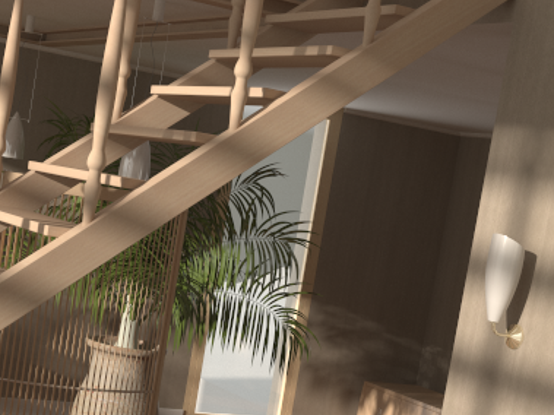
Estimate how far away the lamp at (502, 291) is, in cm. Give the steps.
Endpoints: (510, 237), (506, 344)
Physical size ≈ 33.8 cm
Size in the image = √((510 - 506)² + (344 - 237)²) = 107 px
Focal length ≈ 1300 px
Distance from the camera = focal length · physical size / size in the image = 1300 · 33.8 / 107 = 410.7 cm
